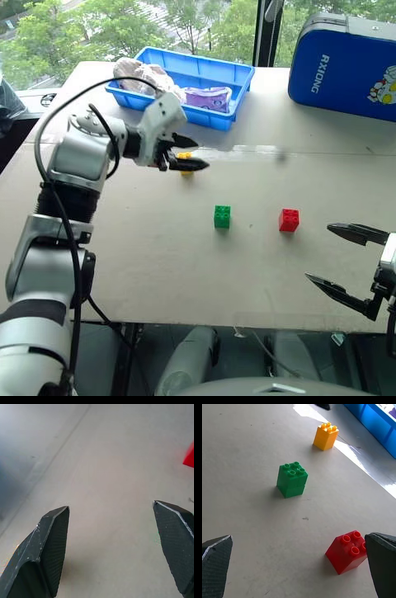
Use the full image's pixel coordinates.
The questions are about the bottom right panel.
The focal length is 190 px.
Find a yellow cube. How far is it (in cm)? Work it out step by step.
Position in the image: (324, 436)
Endpoints: (322, 450), (330, 422)
Size in pixels = √((330 - 322)² + (450 - 422)²) = 29 px
Actual size ≈ 5.1 cm
Distance from the camera = focal length × actual size / size in pixels = 190 × 5.1 / 29 = 33.4 cm
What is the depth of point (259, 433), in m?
0.37
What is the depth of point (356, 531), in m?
0.21
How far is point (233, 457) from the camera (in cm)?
31.5
